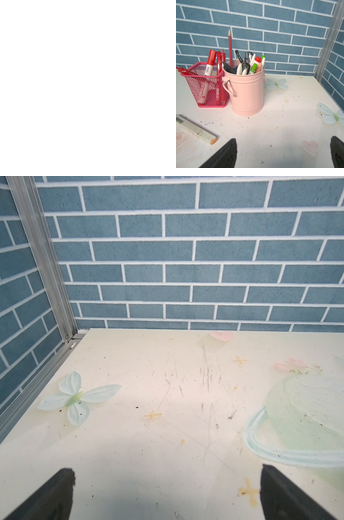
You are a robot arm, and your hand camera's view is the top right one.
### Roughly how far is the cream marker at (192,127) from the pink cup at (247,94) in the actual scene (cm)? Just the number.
13.7

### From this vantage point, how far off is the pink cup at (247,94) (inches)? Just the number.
9.3

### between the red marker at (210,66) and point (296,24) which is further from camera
point (296,24)

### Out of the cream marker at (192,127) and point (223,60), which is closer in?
cream marker at (192,127)

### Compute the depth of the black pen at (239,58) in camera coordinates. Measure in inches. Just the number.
10.4

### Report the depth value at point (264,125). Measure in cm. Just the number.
24.5

